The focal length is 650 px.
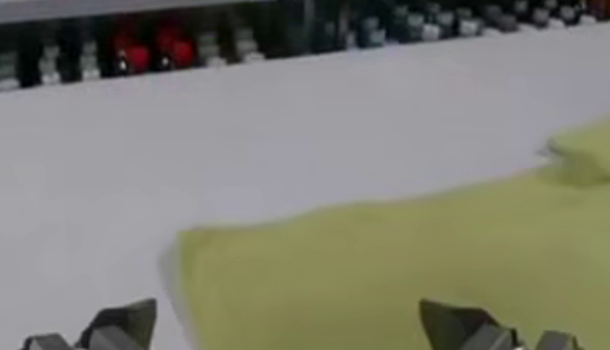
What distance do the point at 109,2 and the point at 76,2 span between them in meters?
0.052

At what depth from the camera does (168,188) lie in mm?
438

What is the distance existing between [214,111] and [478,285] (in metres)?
0.259

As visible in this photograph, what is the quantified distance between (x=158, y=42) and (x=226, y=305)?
34.65 inches

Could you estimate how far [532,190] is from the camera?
1.499ft

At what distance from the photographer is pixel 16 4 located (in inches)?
37.85

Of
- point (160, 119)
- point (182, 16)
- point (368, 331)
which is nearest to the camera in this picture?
point (368, 331)

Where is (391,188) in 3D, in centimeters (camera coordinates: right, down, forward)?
(5.8, 0.9, 45.1)

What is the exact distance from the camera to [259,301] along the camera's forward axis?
35.0 cm

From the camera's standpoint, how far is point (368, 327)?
0.340 m

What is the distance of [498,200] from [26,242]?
30.4 centimetres

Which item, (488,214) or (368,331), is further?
(488,214)

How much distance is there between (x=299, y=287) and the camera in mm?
361

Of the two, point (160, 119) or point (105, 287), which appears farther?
point (160, 119)

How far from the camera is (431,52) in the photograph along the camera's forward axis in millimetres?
649

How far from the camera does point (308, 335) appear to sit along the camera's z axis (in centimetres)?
33.1

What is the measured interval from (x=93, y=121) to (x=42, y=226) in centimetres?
13.5

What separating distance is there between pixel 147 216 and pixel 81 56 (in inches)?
32.45

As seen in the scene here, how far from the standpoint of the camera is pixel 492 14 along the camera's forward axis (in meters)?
1.386

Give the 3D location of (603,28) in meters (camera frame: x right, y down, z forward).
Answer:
(0.318, -0.157, 0.719)

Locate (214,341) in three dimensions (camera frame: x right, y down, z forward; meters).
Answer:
(-0.046, 0.082, 0.325)

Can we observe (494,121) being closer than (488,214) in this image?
No

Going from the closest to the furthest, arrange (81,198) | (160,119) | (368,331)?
(368,331) < (81,198) < (160,119)
